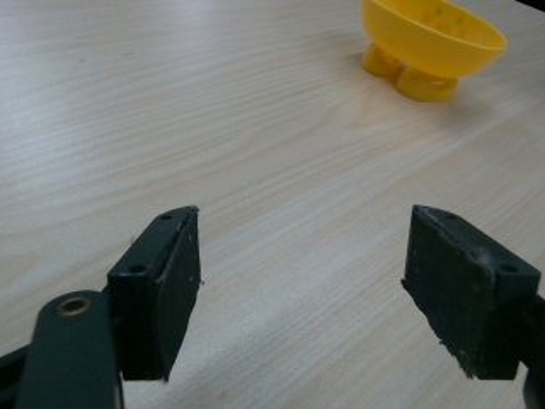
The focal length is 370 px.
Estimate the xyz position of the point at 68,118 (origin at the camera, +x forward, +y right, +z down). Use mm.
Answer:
(212, -117, -50)

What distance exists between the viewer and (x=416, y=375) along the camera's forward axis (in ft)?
0.454

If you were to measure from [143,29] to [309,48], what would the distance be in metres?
0.144

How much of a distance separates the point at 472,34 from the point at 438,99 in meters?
0.056

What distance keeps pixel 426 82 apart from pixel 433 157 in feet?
0.267

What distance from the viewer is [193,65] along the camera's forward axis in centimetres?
27.9

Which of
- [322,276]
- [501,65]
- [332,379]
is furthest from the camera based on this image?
[501,65]

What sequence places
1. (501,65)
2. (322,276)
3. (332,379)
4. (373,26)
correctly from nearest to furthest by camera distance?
(332,379)
(322,276)
(373,26)
(501,65)

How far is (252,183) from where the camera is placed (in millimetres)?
198

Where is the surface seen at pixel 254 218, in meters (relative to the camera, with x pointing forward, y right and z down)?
(0.180, -0.009, 0.007)

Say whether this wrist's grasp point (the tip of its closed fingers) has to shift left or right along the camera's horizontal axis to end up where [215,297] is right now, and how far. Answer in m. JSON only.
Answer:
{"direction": "left", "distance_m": 0.033}

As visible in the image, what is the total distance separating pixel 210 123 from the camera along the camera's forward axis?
0.230m

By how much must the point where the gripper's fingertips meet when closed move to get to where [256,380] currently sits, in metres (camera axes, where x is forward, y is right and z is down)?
(0.014, -0.016, 0.054)

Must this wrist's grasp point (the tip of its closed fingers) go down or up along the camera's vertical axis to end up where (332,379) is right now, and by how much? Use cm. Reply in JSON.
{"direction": "down", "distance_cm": 5.5}

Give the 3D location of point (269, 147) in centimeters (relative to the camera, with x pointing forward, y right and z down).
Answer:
(22.3, -0.1, -3.4)

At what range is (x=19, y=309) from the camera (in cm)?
13.3

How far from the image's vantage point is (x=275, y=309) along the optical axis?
0.148 metres

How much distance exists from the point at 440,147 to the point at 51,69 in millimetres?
269

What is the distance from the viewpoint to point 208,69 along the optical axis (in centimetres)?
28.0

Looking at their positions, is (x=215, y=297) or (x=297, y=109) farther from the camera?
(x=297, y=109)

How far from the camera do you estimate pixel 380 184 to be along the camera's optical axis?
0.215 meters

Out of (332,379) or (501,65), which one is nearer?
(332,379)

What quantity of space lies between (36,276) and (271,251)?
0.095 m

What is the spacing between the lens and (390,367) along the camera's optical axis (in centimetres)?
13.9

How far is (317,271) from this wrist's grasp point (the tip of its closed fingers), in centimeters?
5.6

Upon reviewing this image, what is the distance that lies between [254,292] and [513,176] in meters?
0.204
